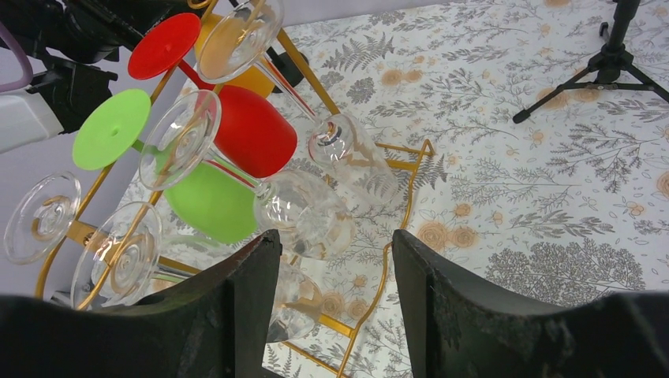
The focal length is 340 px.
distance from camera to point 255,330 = 10 cm.
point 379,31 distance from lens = 69 cm.
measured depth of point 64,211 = 24 cm.
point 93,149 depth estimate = 26 cm.
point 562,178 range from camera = 43 cm.
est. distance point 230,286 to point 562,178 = 47 cm.
